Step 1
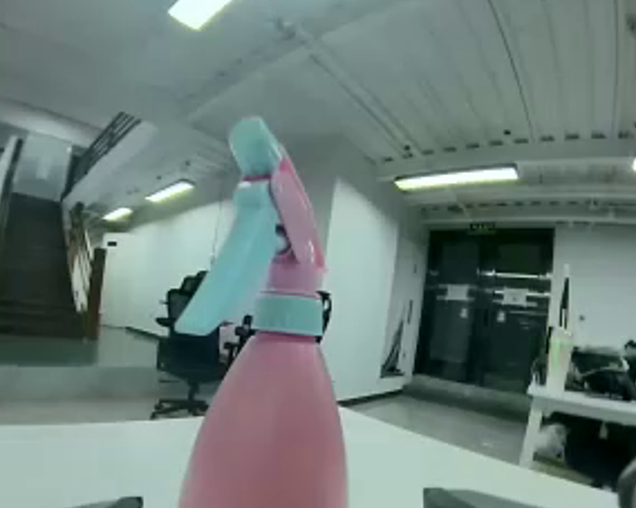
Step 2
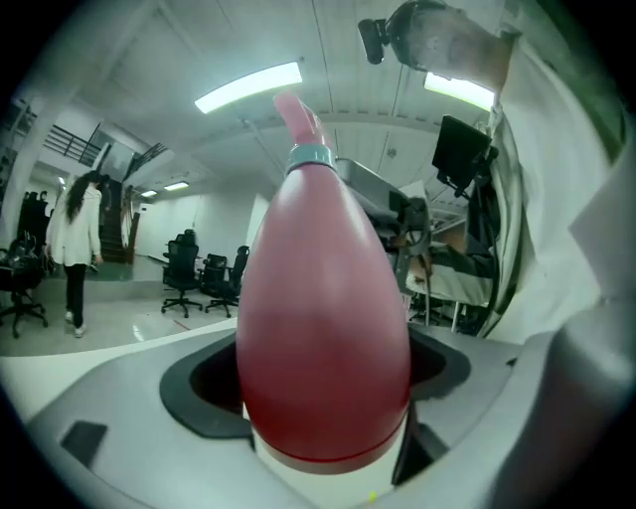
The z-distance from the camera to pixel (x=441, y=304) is 3.087 m.
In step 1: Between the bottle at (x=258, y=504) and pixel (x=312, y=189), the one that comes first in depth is the bottle at (x=258, y=504).
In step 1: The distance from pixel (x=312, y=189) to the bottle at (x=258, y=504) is 3.401 m.
